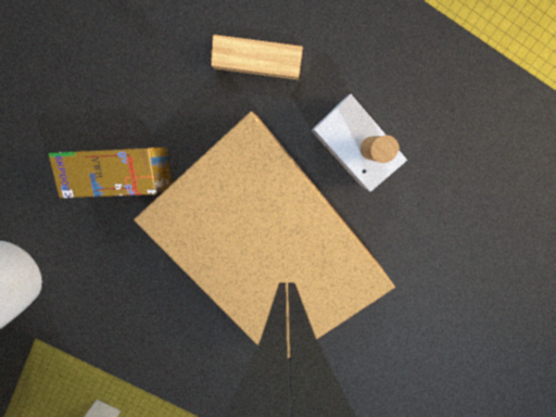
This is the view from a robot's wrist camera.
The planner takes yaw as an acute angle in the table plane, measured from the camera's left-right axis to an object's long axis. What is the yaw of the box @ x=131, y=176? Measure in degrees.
3°.
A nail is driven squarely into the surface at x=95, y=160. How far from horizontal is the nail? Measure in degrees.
90°.
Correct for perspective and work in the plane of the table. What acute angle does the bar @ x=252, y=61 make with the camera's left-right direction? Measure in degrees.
7°.
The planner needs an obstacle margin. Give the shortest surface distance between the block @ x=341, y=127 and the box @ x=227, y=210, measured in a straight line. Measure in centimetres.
3 centimeters.
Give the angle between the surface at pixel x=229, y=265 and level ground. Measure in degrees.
0°.
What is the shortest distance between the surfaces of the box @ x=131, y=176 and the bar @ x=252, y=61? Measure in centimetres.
9 centimeters.
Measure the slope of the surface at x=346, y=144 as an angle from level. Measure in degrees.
0°.
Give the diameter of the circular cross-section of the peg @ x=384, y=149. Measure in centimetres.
2 centimeters.
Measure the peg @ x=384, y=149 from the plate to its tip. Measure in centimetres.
3 centimeters.
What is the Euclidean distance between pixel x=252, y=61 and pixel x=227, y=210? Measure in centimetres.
14 centimeters.
